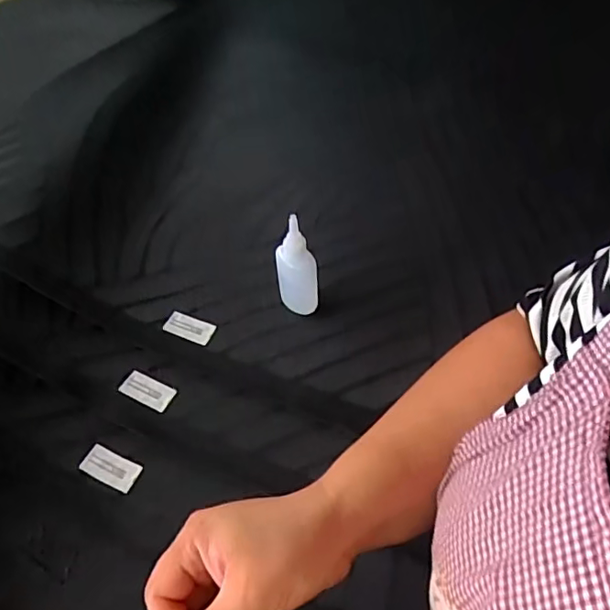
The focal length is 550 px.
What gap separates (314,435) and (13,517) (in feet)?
0.851

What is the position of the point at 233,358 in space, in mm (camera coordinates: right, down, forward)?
(-73, 54, 559)

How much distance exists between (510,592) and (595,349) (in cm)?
11.0

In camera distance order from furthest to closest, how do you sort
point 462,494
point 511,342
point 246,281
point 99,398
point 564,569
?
point 246,281
point 99,398
point 511,342
point 462,494
point 564,569

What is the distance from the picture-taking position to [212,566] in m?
0.309

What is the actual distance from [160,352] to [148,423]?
0.248 ft

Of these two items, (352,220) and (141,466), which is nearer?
(141,466)

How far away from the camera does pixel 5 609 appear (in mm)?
437

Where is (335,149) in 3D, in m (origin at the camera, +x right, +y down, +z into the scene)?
(0.065, -0.330, 1.162)

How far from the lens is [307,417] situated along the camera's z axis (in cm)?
51.8

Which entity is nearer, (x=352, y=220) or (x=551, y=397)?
(x=551, y=397)

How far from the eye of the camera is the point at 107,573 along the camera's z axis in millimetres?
456

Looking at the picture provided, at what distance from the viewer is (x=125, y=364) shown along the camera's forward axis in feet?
1.797

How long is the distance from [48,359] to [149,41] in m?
0.683

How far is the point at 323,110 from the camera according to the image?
1051mm

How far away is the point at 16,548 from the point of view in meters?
0.446

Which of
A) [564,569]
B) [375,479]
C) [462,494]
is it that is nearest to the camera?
[564,569]

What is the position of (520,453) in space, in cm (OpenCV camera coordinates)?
(10.3, 7.1, 26.6)

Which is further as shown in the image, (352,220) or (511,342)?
(352,220)

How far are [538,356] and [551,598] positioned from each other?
18.1 cm

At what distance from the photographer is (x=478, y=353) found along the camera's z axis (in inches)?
15.44

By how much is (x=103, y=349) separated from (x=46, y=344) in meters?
0.055

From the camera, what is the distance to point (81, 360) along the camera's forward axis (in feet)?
1.790
